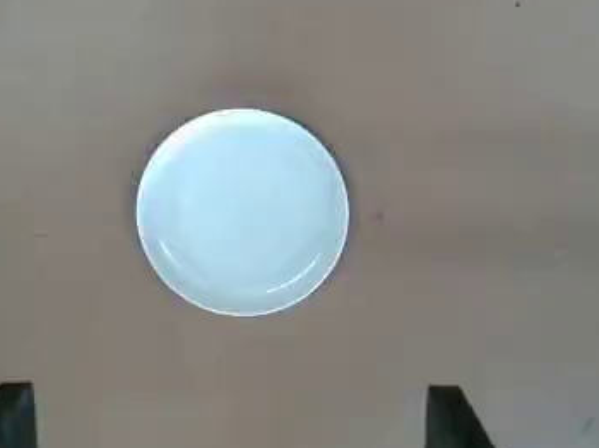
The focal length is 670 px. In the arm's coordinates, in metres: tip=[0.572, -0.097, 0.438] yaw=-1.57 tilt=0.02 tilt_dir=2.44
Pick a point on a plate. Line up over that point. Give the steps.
Plate: pixel (245, 212)
Spot straight below the gripper: (273, 170)
Error right in the image ≈ -0.025 m
Error up in the image ≈ -0.038 m
Image right, in the arm's axes = (cos(yaw), sin(yaw)) = (cos(-1.57), sin(-1.57)) = (0.001, -1.000)
Image up, in the arm's axes = (-sin(yaw), cos(yaw)) = (1.000, 0.001)
Move = error right × image right + error up × image up = -0.025 × (0.001, -1.000) + (-0.038) × (1.000, 0.001) = (-0.038, 0.025) m
Target = tip + move = (0.572, -0.097) + (-0.038, 0.025) = (0.534, -0.072) m
Distance to move = √((-0.038)² + 0.025²) = 0.045 m
Lined up to begin with (within 0.02 m)? 0.045 ≥ 0.02, so no
